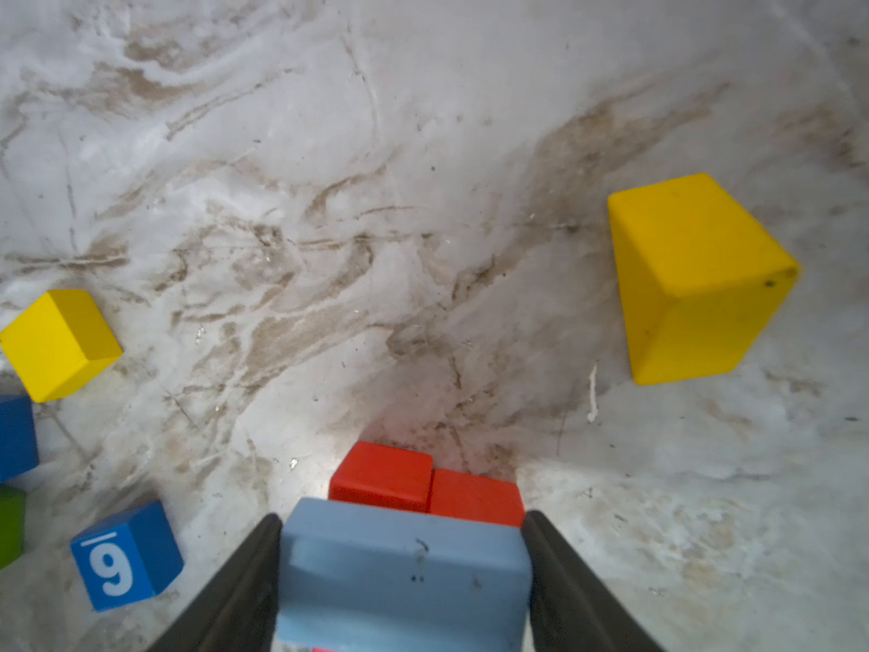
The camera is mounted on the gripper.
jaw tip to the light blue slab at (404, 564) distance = 15 millimetres
